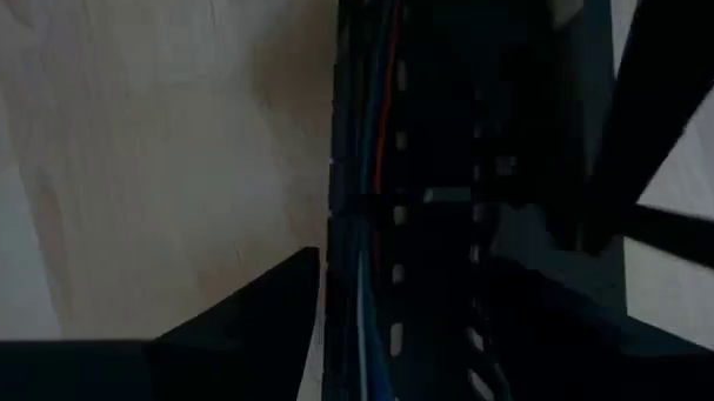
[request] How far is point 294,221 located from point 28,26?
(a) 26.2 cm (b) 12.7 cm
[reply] b
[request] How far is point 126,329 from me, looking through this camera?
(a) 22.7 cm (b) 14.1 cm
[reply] b
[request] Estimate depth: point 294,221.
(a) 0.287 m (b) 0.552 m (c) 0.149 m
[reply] c
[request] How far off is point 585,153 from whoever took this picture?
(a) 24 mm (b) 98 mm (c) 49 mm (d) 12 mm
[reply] b
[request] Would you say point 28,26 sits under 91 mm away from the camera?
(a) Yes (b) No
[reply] b
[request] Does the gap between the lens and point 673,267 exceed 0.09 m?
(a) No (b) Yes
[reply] b
